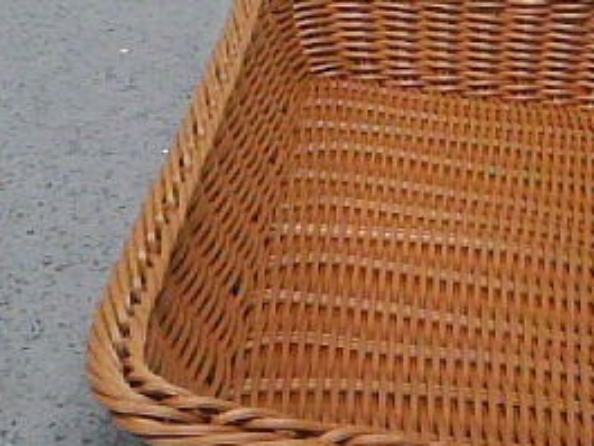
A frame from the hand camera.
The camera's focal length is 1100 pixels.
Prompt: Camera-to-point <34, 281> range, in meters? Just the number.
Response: 0.426

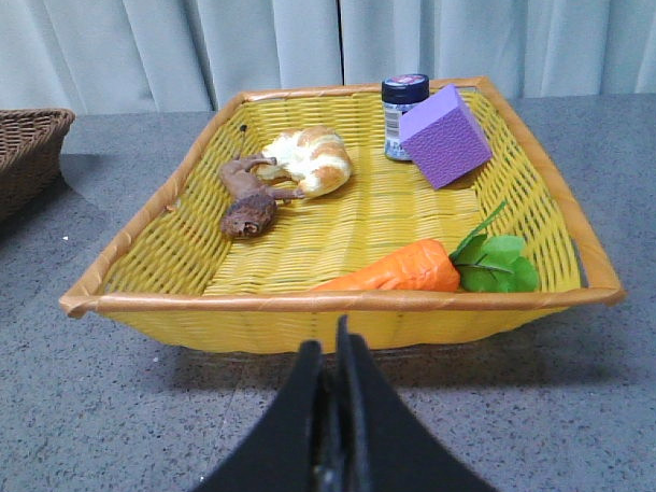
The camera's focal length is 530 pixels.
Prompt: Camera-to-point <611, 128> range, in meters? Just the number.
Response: 0.602

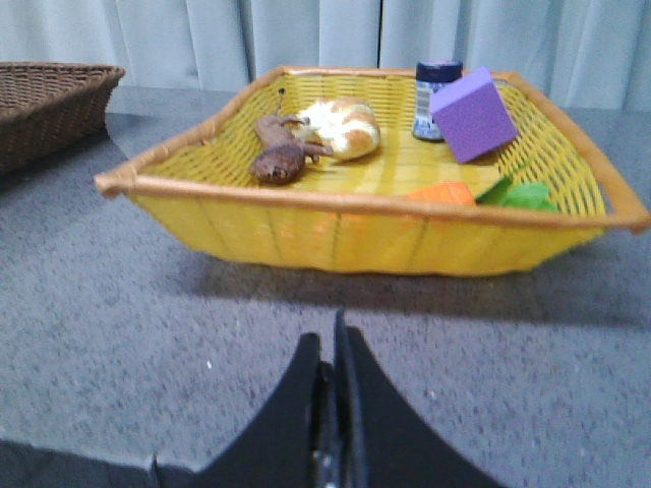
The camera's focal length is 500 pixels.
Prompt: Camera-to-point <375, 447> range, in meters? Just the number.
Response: 0.069

